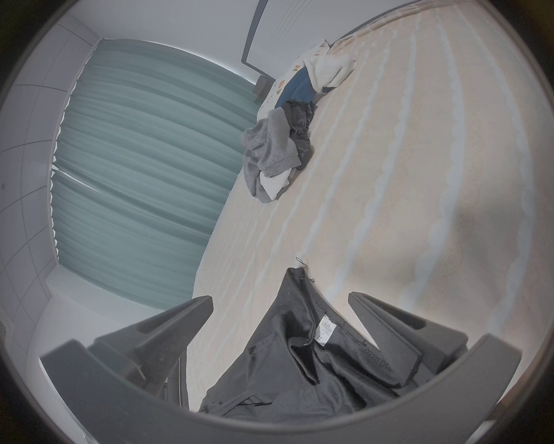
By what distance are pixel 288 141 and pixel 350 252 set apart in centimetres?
25.9

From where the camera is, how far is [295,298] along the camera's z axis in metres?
0.18

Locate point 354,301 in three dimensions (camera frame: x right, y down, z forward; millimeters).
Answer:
(49, 50, 81)

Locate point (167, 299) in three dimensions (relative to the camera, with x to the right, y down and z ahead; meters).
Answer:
(-1.650, 1.167, 1.790)

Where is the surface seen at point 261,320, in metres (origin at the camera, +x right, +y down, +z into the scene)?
(-0.028, 0.178, 0.243)

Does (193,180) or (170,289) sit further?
(170,289)

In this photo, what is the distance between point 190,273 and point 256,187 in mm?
1910

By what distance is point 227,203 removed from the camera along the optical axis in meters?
1.16

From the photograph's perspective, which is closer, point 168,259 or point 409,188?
point 409,188

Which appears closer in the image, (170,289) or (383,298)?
(383,298)

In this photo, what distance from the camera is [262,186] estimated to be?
1.292ft

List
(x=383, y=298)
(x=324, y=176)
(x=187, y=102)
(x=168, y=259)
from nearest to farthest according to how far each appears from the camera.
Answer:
1. (x=383, y=298)
2. (x=324, y=176)
3. (x=187, y=102)
4. (x=168, y=259)

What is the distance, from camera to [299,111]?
0.36 meters

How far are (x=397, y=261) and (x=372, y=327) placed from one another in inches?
3.07

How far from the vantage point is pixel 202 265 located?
3.956 ft

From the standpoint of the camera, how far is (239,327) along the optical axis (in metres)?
0.30

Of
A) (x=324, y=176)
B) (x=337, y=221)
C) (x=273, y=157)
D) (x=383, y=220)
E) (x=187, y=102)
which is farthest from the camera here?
(x=187, y=102)

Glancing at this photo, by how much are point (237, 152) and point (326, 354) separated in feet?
5.27

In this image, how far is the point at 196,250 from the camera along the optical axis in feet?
5.49

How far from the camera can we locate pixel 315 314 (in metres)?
0.16

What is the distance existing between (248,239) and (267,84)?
138.9cm

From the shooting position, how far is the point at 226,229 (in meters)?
0.80

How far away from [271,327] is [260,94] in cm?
172.5
